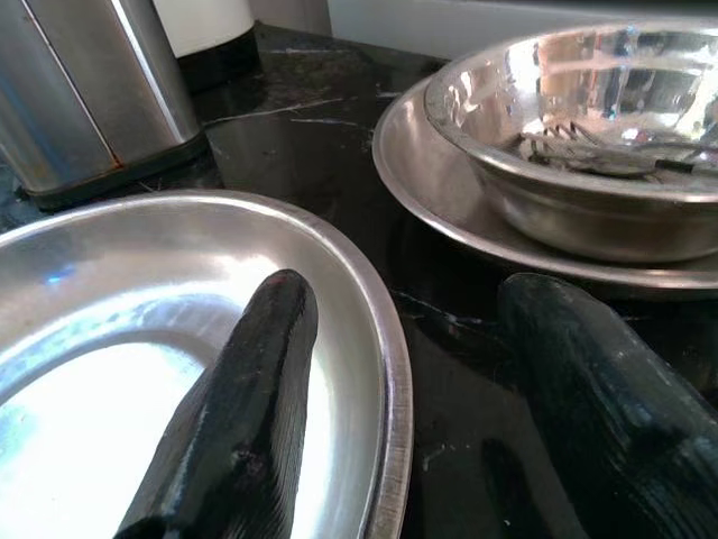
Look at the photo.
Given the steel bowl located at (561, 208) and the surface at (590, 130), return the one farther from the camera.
surface at (590, 130)
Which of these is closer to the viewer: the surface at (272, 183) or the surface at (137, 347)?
surface at (137, 347)
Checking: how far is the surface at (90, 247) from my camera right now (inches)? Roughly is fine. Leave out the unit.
7
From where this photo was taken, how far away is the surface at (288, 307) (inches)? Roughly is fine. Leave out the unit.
3
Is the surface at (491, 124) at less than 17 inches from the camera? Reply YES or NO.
YES
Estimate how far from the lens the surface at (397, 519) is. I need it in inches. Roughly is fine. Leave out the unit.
3
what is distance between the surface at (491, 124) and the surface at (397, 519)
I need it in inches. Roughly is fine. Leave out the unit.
6
